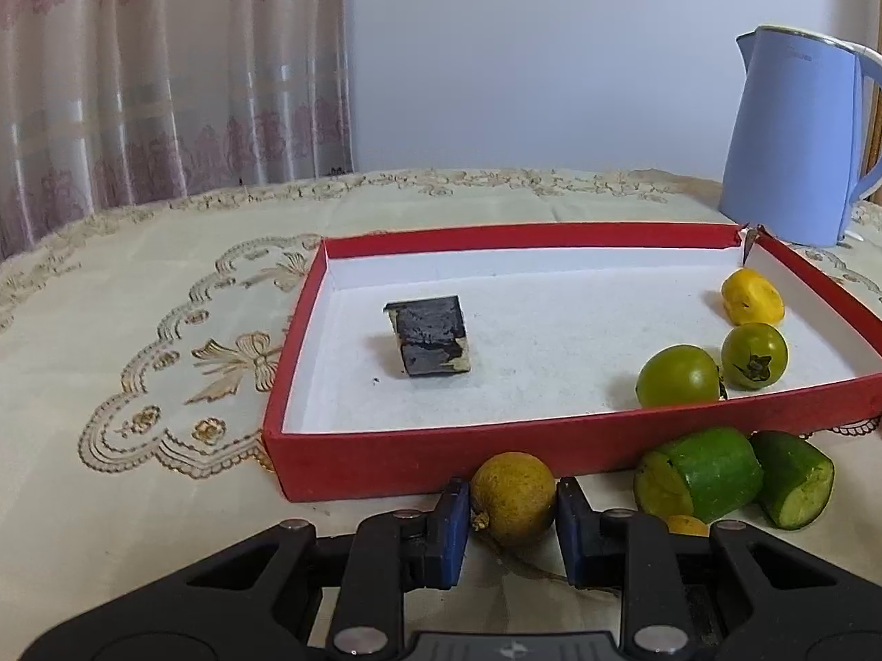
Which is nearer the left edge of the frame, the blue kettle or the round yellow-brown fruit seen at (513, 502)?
The round yellow-brown fruit.

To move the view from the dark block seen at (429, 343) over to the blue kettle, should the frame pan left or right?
Right.

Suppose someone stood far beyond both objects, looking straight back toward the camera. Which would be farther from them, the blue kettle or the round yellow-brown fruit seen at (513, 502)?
The round yellow-brown fruit.

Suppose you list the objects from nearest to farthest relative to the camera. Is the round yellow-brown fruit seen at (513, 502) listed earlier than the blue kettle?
Yes.

